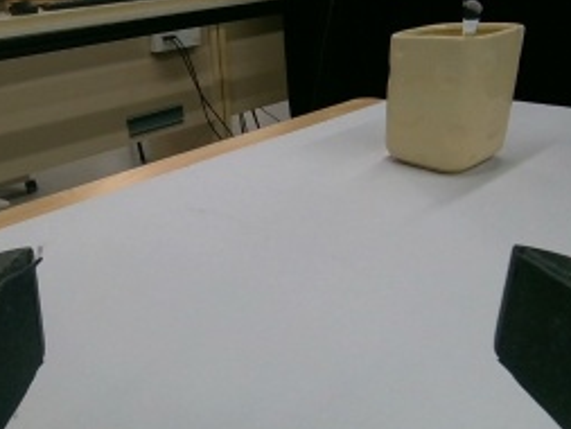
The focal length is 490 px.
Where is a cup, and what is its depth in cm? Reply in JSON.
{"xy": [452, 82], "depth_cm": 37.5}
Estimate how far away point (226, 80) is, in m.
1.689
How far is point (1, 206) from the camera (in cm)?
178.9
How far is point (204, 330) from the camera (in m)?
0.262
